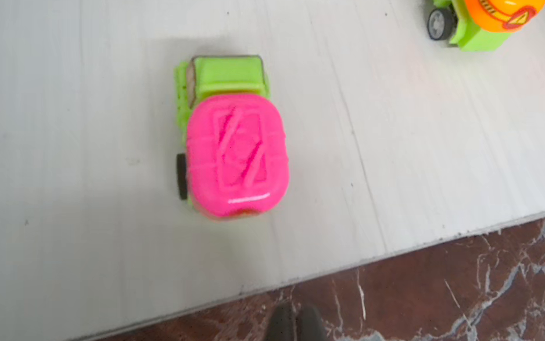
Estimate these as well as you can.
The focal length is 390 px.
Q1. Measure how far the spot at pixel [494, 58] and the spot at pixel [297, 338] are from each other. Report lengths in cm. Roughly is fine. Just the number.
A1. 14

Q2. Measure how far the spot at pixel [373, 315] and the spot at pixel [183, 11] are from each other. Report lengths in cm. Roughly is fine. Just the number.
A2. 15

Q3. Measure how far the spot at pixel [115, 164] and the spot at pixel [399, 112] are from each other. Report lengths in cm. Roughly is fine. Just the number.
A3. 10

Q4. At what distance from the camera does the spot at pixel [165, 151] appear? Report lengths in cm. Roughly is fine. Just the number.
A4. 13

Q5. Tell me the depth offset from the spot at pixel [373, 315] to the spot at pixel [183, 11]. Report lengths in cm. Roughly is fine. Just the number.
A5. -5

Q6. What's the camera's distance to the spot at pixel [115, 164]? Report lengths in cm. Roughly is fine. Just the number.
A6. 13

